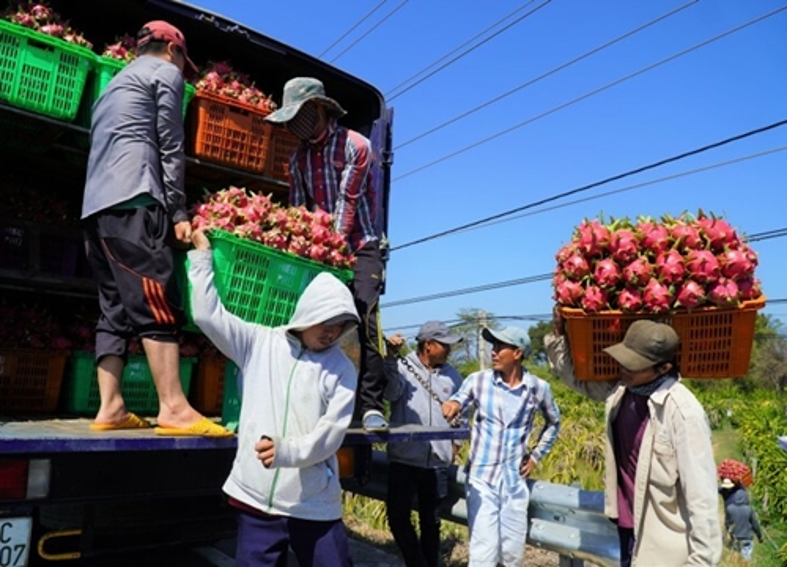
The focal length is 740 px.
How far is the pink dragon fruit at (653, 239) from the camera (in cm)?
321.7
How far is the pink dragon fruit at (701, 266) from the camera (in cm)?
308.4
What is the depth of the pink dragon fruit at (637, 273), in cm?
315.0
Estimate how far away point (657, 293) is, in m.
3.113
